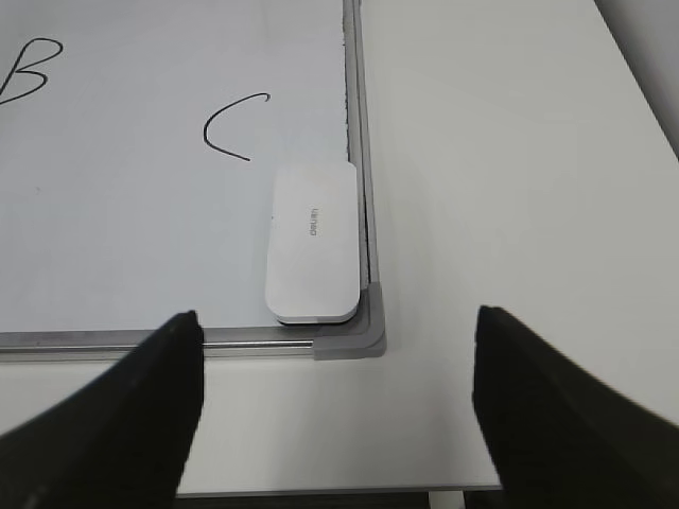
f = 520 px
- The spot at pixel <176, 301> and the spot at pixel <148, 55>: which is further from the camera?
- The more distant is the spot at pixel <148, 55>.
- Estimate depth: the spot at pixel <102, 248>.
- About 38.5 centimetres.
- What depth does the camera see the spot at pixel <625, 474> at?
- It's about 6.5 centimetres away.
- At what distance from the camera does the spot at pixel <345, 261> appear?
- Estimated at 34.9 centimetres.
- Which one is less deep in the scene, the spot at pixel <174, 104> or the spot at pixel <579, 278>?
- The spot at pixel <579, 278> is closer to the camera.
